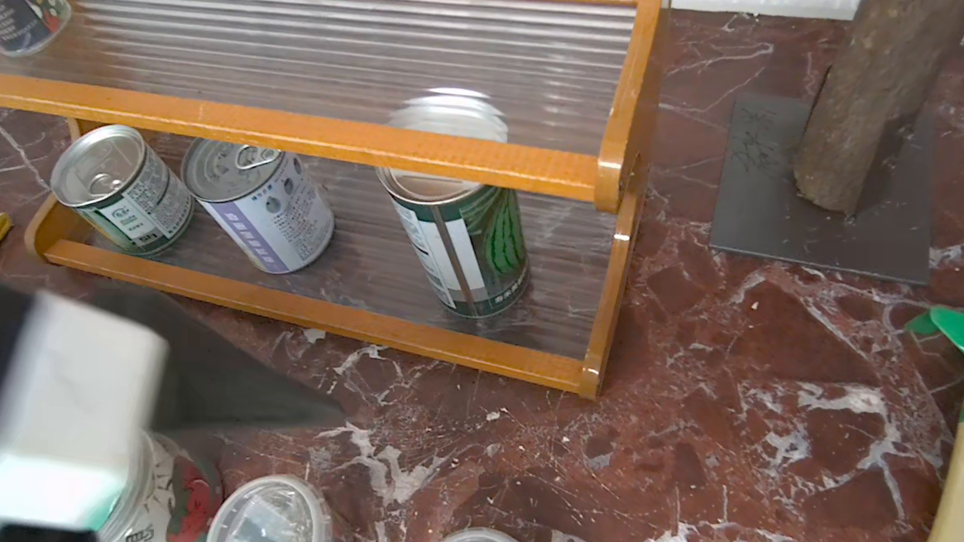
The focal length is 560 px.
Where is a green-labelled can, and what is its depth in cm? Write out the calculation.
Pixel: (461, 218)
Opposite edges: (416, 252), (518, 203)
Size in the image = √((518 - 416)² + (252 - 203)²) = 113 px
Real size ≈ 6.6 cm
Depth = focal length · real size / size in the image = 560 · 6.6 / 113 = 32.7 cm
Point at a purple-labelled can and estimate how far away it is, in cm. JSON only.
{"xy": [251, 187], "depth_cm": 37.2}
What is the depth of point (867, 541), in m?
0.32
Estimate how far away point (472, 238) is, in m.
0.32
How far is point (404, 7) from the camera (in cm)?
33.2
